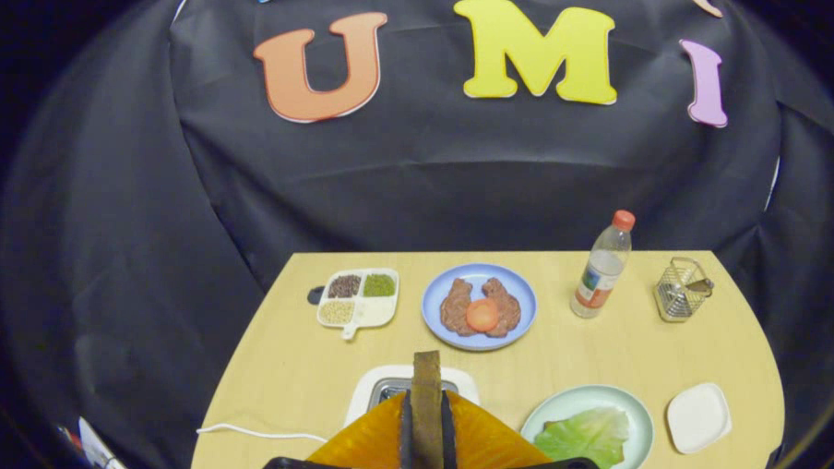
Prompt: need width of the blue plate seen at (473, 273)
Use inches. Round it. Tell me briefly.
Response: My estimate is 8 inches.

Prompt: please estimate depth for the bottle
Use inches. Round it. Tell me briefly.
Response: Approximately 15 inches.

Prompt: Tell which is farther away: the blue plate seen at (473, 273) or the pale green plate seen at (584, 398). Tell me briefly.
Response: The blue plate is further away.

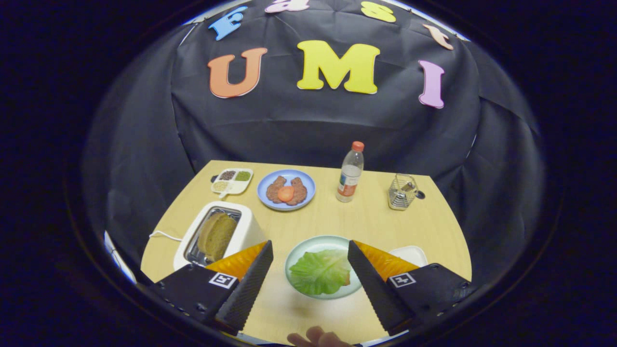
Prompt: please estimate depth for the green lettuce leaf
Use inches. Round it. Tell me briefly.
Response: Approximately 11 inches.

Prompt: Tell which is farther away: the blue plate seen at (290, 174) or the bottle. Tell me briefly.
Response: The blue plate is further away.

